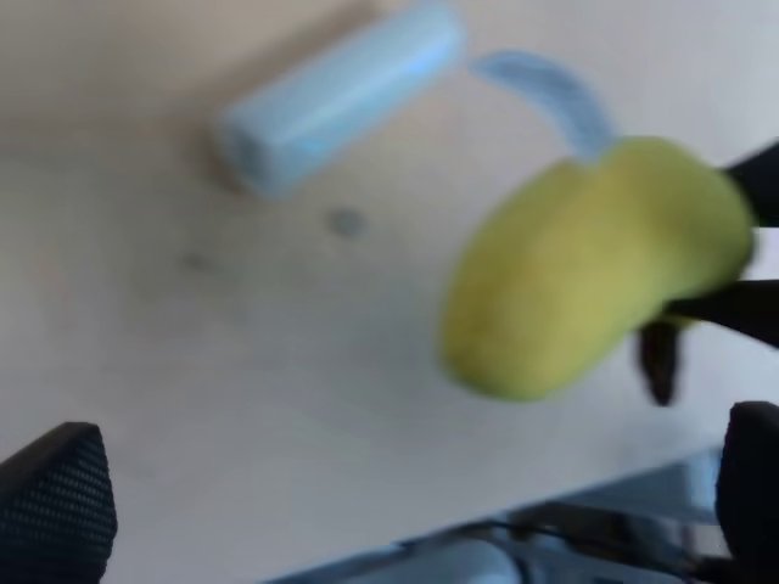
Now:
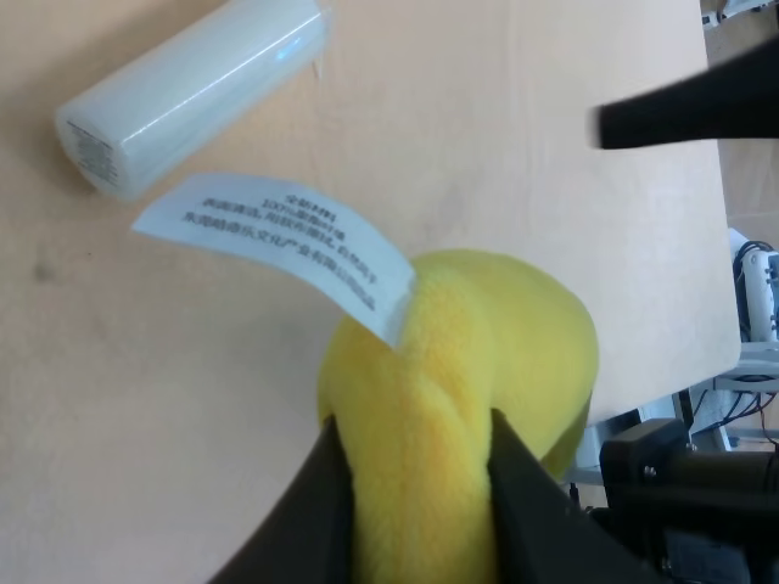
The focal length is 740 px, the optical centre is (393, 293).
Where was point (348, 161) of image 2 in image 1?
[473, 167]
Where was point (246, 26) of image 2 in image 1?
[384, 37]
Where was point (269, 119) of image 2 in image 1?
[400, 127]
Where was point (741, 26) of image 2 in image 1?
out of view
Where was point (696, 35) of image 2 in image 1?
out of view
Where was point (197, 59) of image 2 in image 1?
[340, 67]
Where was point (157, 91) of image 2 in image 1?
[304, 96]
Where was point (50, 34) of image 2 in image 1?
[211, 48]
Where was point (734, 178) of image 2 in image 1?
out of view
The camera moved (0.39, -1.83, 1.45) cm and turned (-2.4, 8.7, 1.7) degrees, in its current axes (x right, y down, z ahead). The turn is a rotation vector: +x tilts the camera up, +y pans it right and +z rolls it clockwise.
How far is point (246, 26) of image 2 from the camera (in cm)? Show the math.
Same point in image 1: (384, 37)
Lens distortion: small
With the camera's turn undone = (384, 37) rotated by (2.4, -8.7, -1.7) degrees = (261, 0)
Shift in y = 0 - 26 = -26 px
Pixels from centre = 0 - 293 = -293 px
Depth = (focal length * move down - pixels from centre * move ahead) / shift = (740 * (-1.83) - (-293) * 1.45) / (-26) = (-1354.2 - (-424.85)) / (-26) = -929.35 / (-26) = 35.7 cm
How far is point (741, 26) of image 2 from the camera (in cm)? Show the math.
Same point in image 1: out of view, so can't triangulate
Estimated depth ≈ 207.8 cm
